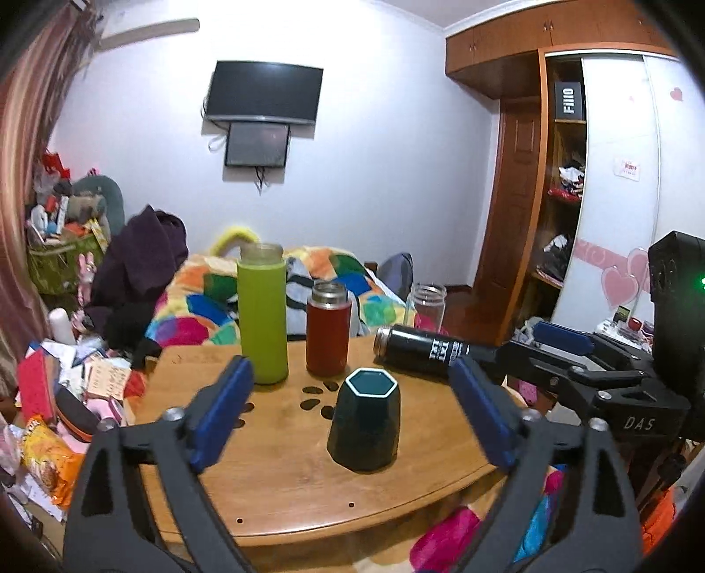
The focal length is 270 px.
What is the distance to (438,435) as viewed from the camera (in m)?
0.27

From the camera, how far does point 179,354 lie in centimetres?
36.2

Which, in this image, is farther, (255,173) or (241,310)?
(255,173)

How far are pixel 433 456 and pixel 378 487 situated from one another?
2.89 inches

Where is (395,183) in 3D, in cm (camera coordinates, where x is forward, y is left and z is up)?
(199.9, -33.2, 79.1)

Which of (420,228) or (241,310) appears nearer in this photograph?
(241,310)

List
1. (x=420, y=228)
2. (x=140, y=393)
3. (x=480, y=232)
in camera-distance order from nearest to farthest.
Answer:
(x=140, y=393) < (x=420, y=228) < (x=480, y=232)

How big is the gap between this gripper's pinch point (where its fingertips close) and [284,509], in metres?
0.17

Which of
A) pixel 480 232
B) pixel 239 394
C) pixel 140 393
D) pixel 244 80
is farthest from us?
pixel 480 232

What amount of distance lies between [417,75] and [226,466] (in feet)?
8.19

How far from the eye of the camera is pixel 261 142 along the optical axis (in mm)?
1482

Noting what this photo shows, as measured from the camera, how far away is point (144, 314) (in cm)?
60.8

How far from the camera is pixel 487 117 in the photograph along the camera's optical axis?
6.781ft

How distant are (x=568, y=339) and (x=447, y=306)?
2272 mm

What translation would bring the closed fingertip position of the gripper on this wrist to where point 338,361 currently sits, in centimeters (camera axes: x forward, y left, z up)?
(24.1, 2.1, -7.3)

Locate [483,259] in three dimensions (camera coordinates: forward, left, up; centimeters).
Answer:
(248.1, -130.0, 24.9)

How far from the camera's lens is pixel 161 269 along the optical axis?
782 mm

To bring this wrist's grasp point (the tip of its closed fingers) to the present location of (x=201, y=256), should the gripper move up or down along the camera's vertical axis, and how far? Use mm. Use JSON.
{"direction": "up", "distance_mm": 147}

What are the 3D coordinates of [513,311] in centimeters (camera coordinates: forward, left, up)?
(146.6, -99.0, -16.8)

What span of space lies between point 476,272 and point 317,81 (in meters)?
2.26

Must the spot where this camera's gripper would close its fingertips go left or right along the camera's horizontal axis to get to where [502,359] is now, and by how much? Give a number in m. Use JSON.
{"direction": "right", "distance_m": 0.083}

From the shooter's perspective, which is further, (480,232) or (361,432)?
(480,232)

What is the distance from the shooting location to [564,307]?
3.754ft

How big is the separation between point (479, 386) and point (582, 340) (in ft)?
0.50

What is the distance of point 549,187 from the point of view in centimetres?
122.3

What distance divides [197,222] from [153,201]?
374 millimetres

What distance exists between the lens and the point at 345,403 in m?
0.22
